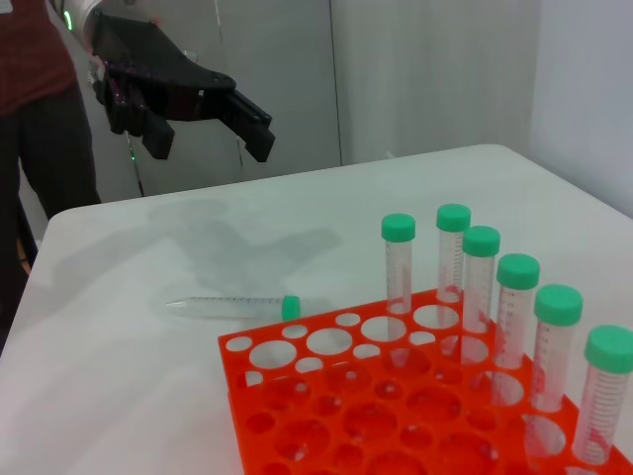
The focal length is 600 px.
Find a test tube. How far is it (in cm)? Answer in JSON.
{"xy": [453, 217], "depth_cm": 32.8}
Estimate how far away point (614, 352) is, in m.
0.225
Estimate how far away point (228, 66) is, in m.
1.514
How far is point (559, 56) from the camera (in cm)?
68.2
